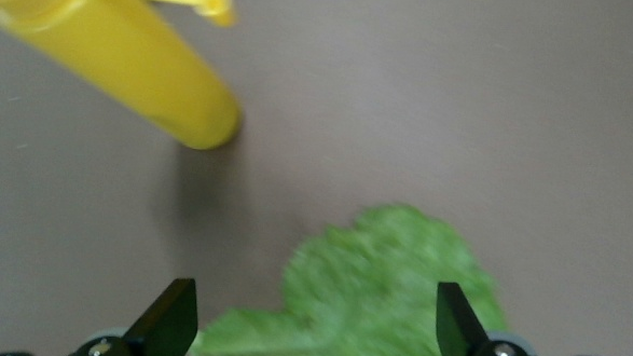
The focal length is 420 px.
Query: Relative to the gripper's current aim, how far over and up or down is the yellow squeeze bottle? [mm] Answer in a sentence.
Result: The lateral and vertical move bringing the gripper in line with the yellow squeeze bottle is 94 mm left and 110 mm up.
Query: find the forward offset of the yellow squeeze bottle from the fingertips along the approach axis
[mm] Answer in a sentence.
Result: In the gripper's forward direction, the gap from the tips to the yellow squeeze bottle measures 5 mm.
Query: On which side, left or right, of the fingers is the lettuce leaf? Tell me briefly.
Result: The lettuce leaf lies to the gripper's right.
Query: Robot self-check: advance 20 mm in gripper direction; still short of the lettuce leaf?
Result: Yes.
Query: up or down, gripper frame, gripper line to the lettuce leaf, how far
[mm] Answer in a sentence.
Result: For the arm to point straight at the lettuce leaf, its up/down shift in the gripper's own frame is 41 mm down.
